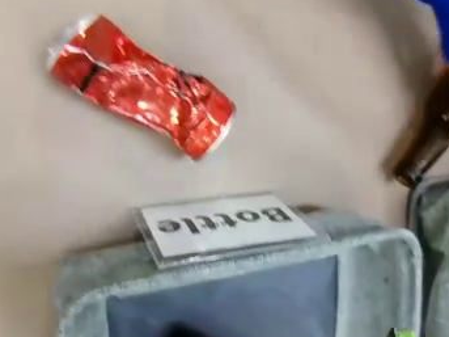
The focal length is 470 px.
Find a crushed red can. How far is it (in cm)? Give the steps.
Pixel: (98, 62)
Edge pixels: (64, 38), (224, 136)
Span in pixels = √((224 - 64)² + (136 - 38)²) = 188 px
Real span ≈ 12.5 cm
Depth = focal length · real span / span in pixels = 470 · 12.5 / 188 = 31.2 cm
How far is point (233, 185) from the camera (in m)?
0.375
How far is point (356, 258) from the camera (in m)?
0.398
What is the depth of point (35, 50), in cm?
32.1
